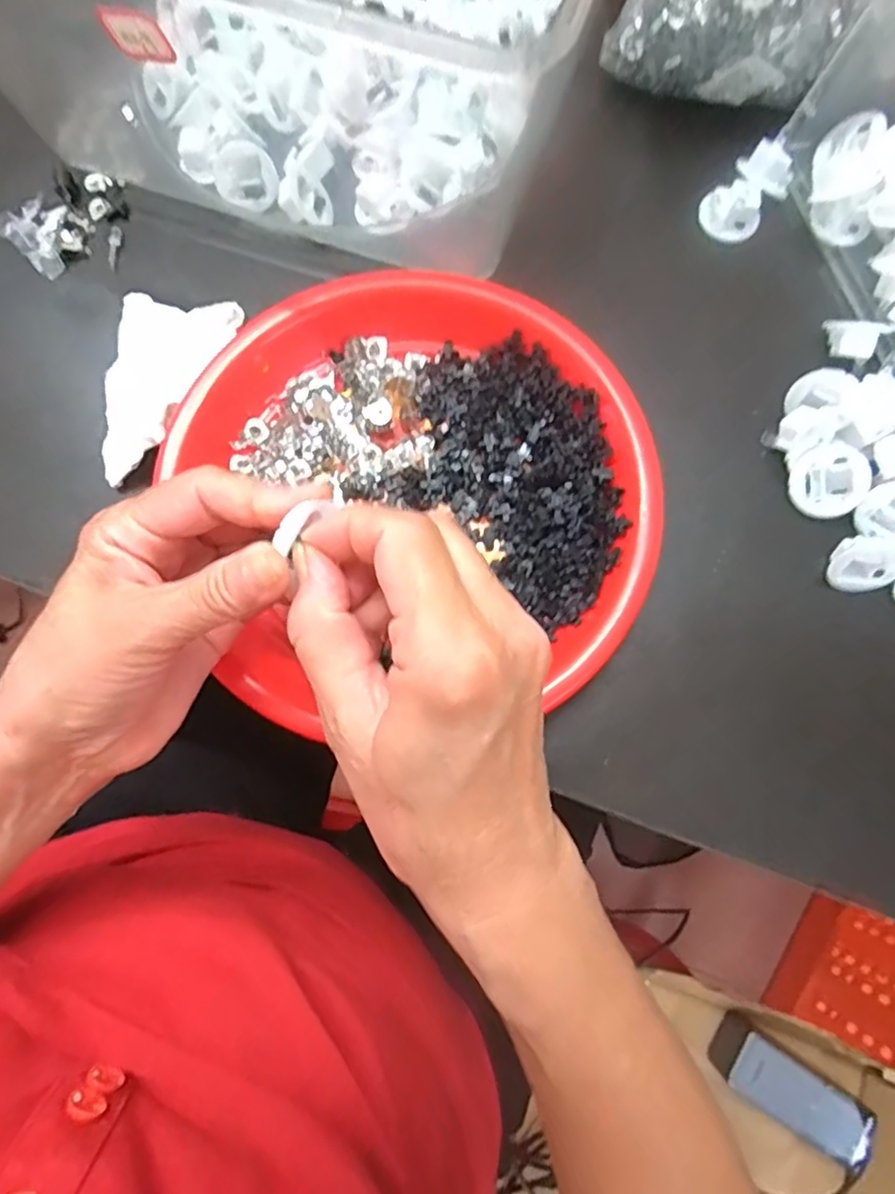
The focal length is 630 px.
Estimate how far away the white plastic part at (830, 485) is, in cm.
31.2
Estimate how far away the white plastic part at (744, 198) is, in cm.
34.8
